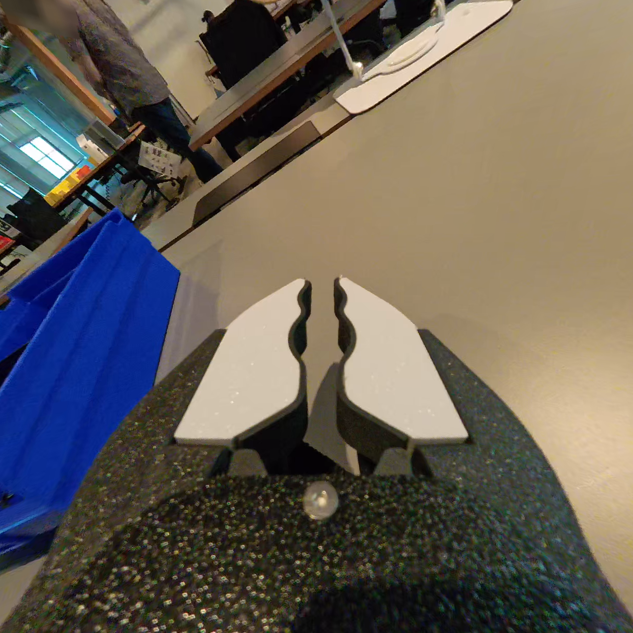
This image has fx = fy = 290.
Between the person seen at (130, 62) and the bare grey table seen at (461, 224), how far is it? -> ~282.1 cm.
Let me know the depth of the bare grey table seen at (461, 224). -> ~19.7 cm.
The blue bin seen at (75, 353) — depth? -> ~22.3 cm.
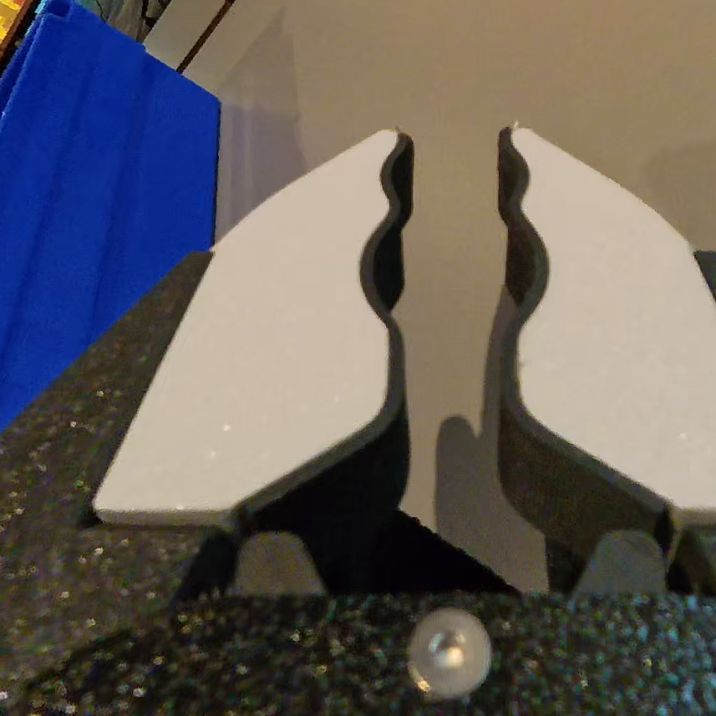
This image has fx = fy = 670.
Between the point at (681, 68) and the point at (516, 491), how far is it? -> ~11.9 cm.
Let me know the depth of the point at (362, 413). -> ~7.7 cm.
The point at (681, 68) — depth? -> ~14.2 cm.
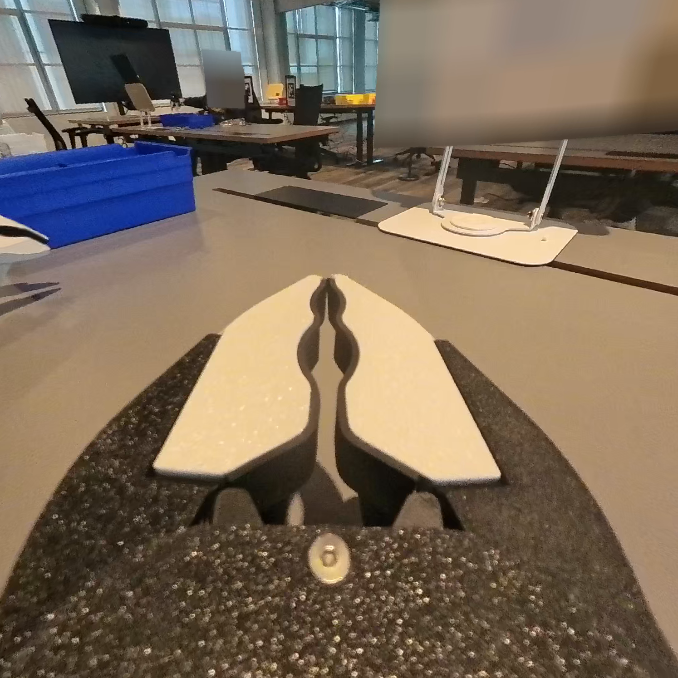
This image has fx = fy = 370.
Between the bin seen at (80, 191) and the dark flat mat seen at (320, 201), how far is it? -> ~36.5 cm.
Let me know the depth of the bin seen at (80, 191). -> ~47.0 cm.
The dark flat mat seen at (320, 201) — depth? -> ~63.7 cm.
